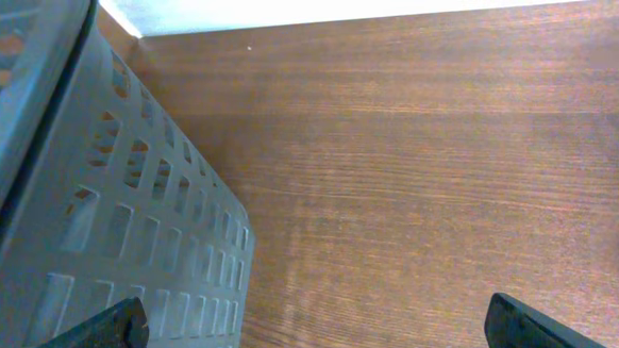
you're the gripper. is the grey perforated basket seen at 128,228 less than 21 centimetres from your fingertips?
Yep.
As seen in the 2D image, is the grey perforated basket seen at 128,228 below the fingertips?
Nope.
